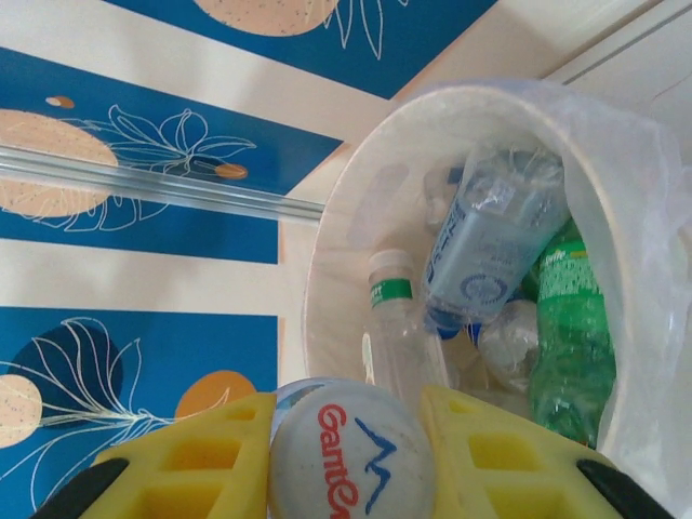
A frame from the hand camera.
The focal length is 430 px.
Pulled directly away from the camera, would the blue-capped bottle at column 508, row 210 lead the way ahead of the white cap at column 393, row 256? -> No
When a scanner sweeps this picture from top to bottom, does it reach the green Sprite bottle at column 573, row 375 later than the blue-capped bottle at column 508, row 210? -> Yes
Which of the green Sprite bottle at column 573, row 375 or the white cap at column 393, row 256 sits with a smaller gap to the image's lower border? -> The green Sprite bottle
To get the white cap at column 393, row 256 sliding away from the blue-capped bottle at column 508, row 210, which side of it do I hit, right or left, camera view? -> Right
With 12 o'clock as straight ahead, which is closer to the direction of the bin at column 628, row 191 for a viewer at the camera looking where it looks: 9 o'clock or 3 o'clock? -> 3 o'clock
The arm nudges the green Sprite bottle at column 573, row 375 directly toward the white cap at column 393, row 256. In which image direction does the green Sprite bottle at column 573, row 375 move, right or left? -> Left
